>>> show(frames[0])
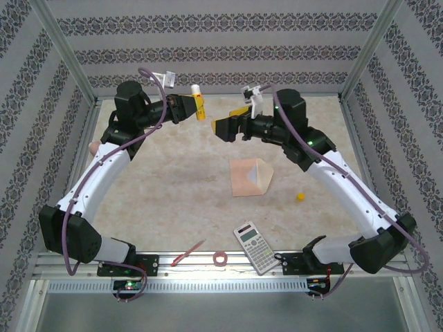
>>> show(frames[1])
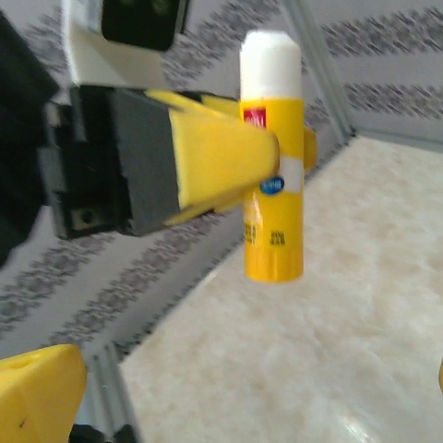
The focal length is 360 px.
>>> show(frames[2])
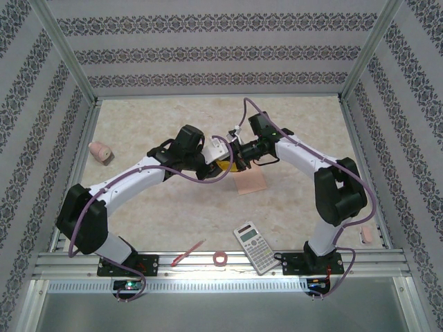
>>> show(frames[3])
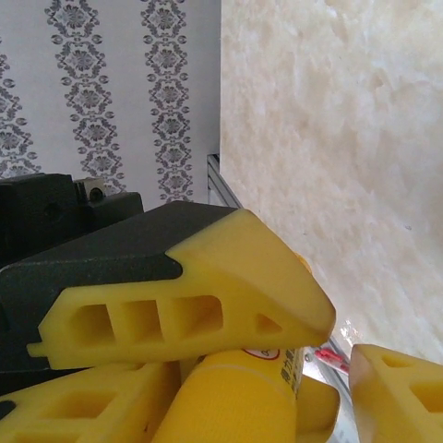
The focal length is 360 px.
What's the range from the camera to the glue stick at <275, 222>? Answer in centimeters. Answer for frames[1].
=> Approx. 14.0 centimetres
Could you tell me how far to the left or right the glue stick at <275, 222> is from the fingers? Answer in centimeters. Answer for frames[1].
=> Right: 0.5 centimetres
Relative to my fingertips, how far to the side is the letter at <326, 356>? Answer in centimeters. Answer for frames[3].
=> Right: 7.4 centimetres
